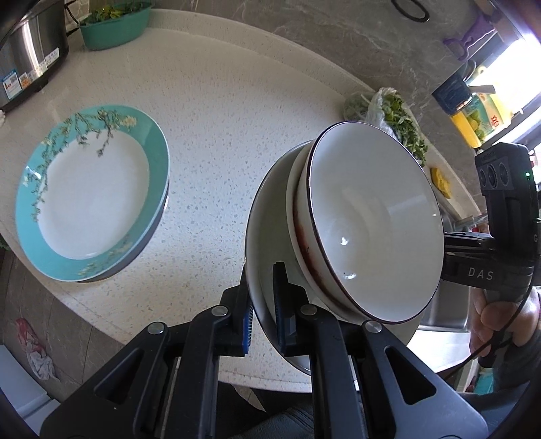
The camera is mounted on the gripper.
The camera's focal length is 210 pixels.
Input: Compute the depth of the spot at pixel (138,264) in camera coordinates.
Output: From the viewpoint of this photo, the spot at pixel (138,264) is 19.5 centimeters away.
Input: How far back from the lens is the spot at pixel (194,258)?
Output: The distance from the camera to the spot at pixel (194,258) is 22.2 centimeters.
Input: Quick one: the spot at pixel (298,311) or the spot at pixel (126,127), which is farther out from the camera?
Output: Measured from the camera, the farther of the spot at pixel (126,127) and the spot at pixel (298,311) is the spot at pixel (126,127).
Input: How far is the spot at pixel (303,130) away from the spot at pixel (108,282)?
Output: The straight-line distance between the spot at pixel (303,130) and the spot at pixel (108,282) is 39.1 centimeters.
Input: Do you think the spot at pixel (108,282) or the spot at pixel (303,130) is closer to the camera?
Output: Weighing the spot at pixel (108,282) against the spot at pixel (303,130) for camera distance, the nearer is the spot at pixel (108,282).
